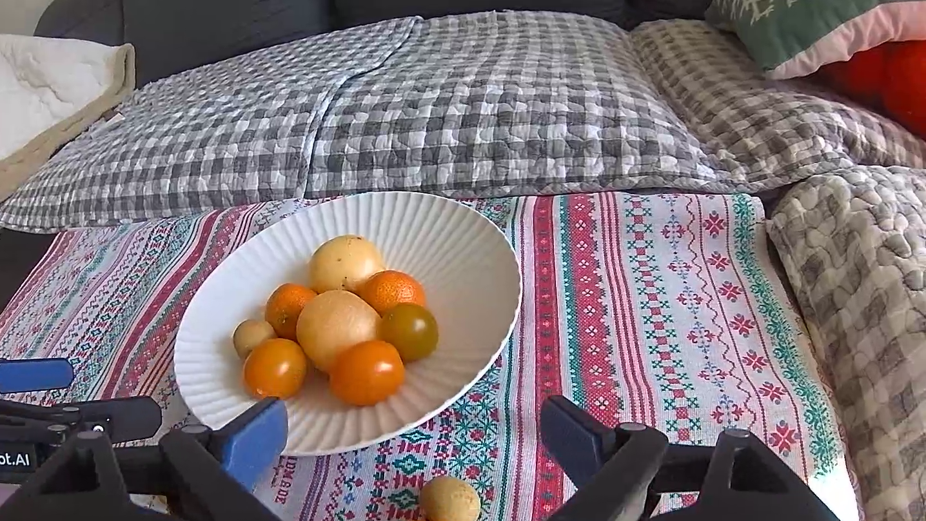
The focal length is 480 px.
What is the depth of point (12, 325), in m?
0.408
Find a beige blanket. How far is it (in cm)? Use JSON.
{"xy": [46, 82], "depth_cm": 91.6}
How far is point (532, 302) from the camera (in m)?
0.291
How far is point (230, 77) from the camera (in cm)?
71.0
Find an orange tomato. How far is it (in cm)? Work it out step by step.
Position in the image: (369, 370)
Edges: (331, 391), (400, 357)
Apparent size = sqrt((400 - 331)^2 + (391 - 357)^2) = 77 px
Physical size ≈ 3.8 cm
Distance from the camera = focal length * physical size / apparent size = 480 * 3.8 / 77 = 23.7 cm
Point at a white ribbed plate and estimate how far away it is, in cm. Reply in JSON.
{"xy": [436, 239], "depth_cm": 31.6}
